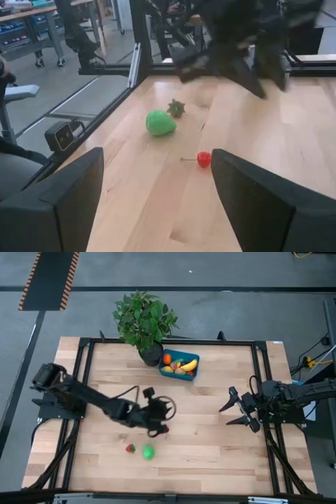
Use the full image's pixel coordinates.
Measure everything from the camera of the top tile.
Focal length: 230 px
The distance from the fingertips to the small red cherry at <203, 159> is 27.0 cm.
